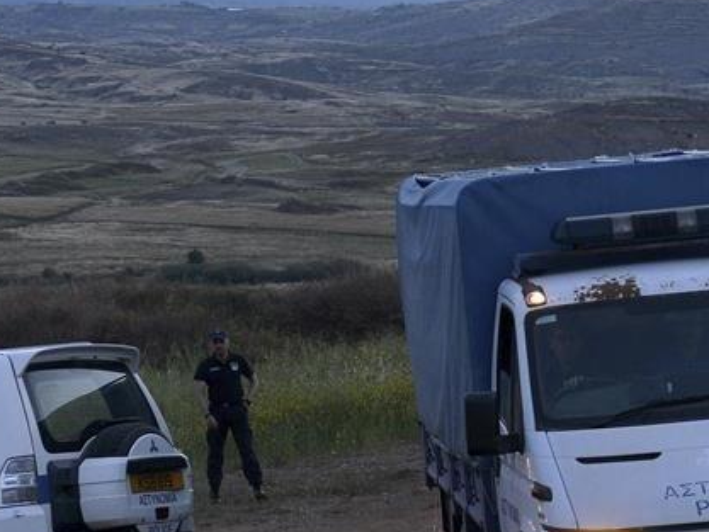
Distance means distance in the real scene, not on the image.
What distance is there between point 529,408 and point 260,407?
15.3m

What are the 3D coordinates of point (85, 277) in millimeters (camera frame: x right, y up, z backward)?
(-6623, -289, -56092)

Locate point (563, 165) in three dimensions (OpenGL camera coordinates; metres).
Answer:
(1.20, 0.58, -13.27)

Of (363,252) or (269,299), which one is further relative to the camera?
(363,252)

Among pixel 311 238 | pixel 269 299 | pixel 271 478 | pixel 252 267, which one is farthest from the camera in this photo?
pixel 311 238

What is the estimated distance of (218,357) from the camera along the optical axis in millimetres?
21840

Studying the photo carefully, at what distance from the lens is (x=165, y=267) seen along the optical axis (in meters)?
59.2

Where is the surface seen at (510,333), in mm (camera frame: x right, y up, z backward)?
(837, -365, -12261)

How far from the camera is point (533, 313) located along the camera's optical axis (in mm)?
11958

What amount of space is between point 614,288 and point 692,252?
0.65 meters

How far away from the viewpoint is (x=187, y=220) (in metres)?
77.2

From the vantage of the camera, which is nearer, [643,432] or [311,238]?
[643,432]

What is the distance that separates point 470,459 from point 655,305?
1716mm

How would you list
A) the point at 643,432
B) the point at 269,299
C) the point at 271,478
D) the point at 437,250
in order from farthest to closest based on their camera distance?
the point at 269,299
the point at 271,478
the point at 437,250
the point at 643,432

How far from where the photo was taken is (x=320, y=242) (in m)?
67.6

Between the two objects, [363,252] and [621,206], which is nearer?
[621,206]

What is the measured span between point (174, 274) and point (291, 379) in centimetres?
2770

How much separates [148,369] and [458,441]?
2136 cm

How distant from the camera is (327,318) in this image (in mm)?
41241

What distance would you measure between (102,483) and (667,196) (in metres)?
3.51

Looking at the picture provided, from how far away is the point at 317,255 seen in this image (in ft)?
205

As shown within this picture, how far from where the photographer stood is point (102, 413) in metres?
13.3

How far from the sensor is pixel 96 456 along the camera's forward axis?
12.8 m
